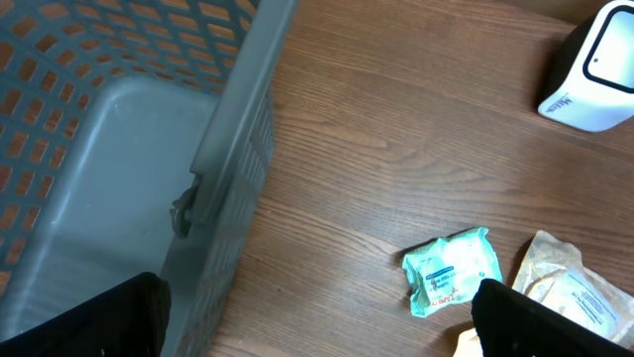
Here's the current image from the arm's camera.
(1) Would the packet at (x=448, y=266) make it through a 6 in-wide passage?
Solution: Yes
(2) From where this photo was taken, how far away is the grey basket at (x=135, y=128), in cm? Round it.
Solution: 40 cm
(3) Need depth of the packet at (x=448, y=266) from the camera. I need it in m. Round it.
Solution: 0.37 m
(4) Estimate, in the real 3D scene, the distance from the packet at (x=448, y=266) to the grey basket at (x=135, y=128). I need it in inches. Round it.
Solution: 16 in
